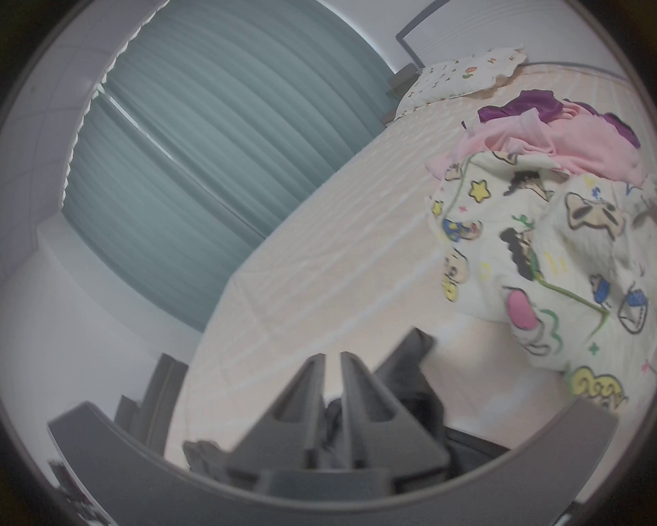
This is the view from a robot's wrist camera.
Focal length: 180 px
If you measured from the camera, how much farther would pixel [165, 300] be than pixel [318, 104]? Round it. 0.59 metres farther.
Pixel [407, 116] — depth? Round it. Maybe 0.71 metres.
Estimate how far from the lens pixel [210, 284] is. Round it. Depth: 1.60 metres.
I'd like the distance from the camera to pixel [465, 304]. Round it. Estimated at 0.12 metres.
